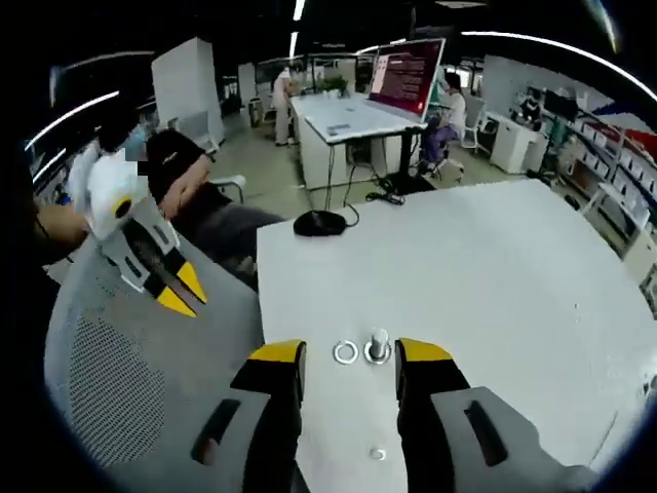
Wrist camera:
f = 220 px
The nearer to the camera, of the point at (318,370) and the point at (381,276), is the point at (318,370).
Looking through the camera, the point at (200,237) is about 809 millimetres away.
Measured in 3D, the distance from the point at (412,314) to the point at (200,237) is 895 millimetres.
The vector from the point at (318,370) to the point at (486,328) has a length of 265 millimetres.
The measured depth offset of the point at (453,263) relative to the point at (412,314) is 66 millimetres.
